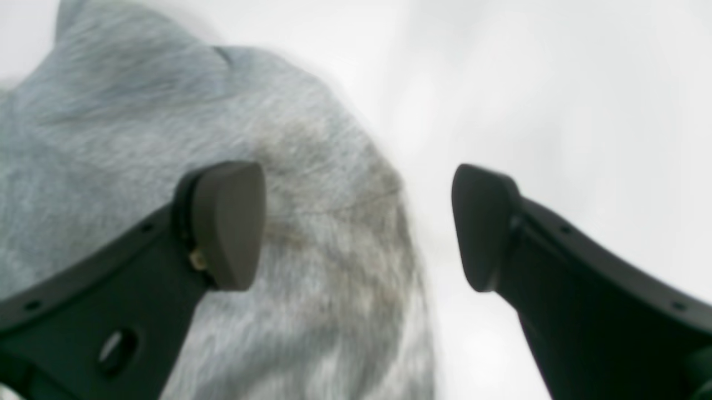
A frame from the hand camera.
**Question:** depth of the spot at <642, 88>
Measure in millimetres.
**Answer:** It's about 187 mm away.

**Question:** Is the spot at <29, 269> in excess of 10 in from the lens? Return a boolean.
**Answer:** False

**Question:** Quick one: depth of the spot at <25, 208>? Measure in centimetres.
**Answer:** It's about 16.2 cm away.

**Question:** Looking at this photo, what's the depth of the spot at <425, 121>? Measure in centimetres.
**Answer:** 18.2 cm, roughly.

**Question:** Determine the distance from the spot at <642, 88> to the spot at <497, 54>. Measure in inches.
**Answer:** They're about 3.7 in apart.

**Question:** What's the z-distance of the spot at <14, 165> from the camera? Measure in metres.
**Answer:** Estimated at 0.165 m.

